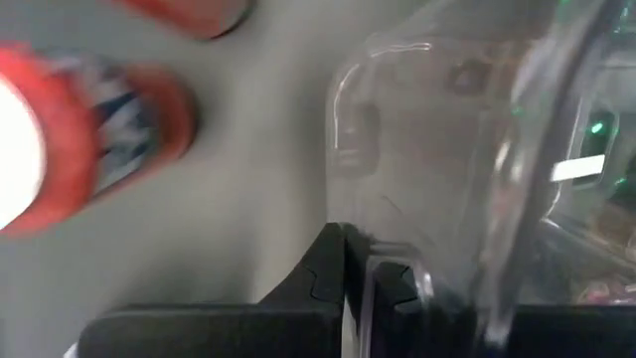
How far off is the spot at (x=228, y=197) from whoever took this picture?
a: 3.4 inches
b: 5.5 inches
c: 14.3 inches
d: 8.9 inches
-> d
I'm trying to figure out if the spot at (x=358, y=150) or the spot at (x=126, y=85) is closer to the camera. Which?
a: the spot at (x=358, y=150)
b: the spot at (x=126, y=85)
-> b
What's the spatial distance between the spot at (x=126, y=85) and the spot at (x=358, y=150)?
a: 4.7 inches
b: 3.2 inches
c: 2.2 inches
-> a
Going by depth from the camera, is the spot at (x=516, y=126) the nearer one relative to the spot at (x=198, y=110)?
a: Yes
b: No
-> a
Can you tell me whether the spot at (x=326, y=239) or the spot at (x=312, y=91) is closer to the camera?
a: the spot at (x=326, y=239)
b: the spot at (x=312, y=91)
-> a
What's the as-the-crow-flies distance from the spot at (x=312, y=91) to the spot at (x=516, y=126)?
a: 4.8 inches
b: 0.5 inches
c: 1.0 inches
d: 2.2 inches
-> a
